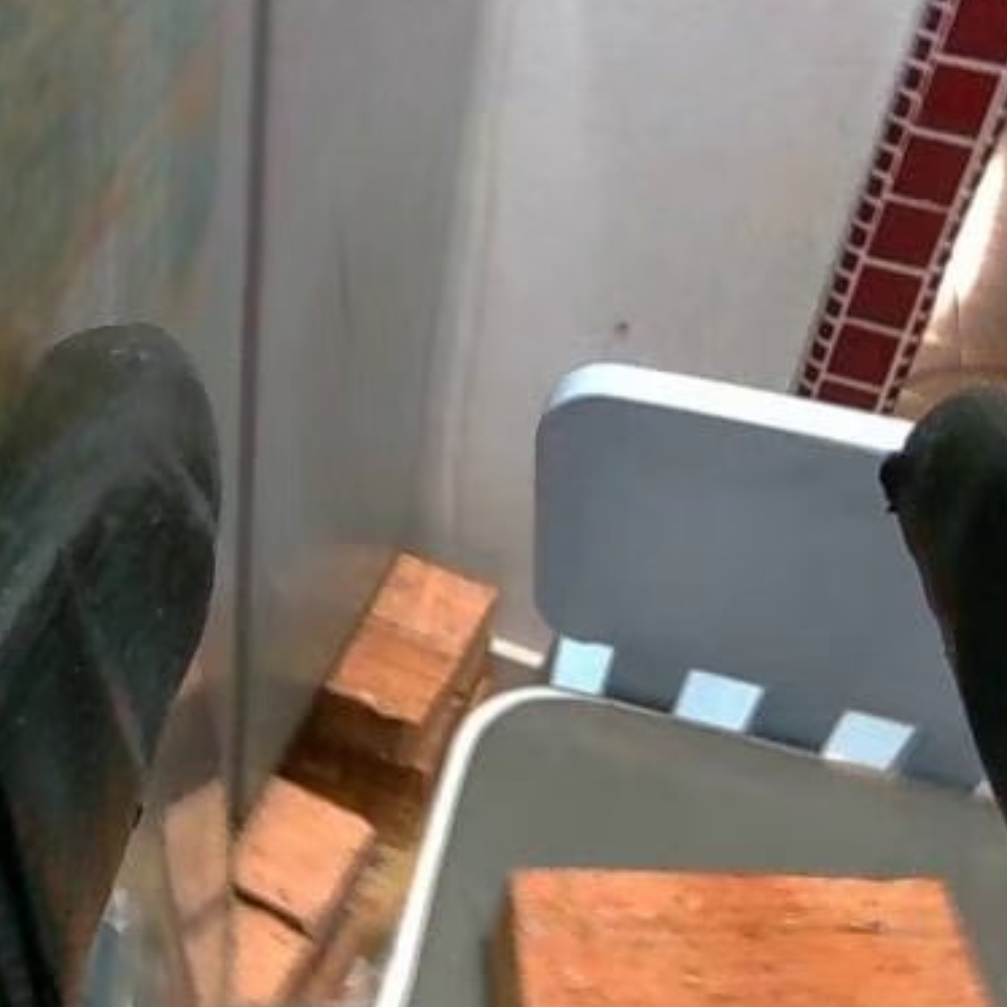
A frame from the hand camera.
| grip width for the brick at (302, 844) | 9 centimetres |
